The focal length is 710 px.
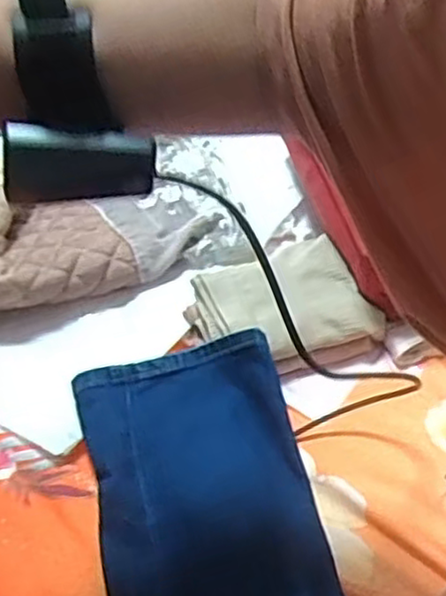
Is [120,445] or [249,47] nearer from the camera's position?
[249,47]

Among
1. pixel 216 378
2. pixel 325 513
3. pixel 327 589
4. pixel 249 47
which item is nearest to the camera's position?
pixel 249 47

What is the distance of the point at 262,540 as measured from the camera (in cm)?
54.1

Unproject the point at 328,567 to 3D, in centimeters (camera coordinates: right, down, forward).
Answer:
(7.8, 19.9, 51.9)

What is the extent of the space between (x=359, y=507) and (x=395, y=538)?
36 mm

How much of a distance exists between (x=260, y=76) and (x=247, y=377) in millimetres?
330

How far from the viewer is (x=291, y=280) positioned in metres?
0.683

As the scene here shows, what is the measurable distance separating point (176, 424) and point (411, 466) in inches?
7.91

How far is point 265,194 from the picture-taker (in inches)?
31.65

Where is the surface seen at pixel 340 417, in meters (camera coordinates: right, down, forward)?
(0.104, 0.105, 0.617)

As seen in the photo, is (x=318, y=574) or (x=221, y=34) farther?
(x=318, y=574)

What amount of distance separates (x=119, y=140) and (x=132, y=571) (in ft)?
1.092

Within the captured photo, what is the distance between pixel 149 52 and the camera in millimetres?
332

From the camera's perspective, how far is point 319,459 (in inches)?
23.14

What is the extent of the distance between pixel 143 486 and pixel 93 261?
0.795 ft

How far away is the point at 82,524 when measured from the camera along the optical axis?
0.561 meters

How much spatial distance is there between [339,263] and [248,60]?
1.314 feet

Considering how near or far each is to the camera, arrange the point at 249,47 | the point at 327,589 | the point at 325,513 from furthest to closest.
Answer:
the point at 325,513
the point at 327,589
the point at 249,47

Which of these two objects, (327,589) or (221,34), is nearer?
(221,34)

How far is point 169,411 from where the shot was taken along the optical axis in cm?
60.1

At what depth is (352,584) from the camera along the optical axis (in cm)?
52.4

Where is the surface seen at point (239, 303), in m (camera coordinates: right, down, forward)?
(0.017, 0.005, 0.666)

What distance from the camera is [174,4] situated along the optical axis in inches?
13.02
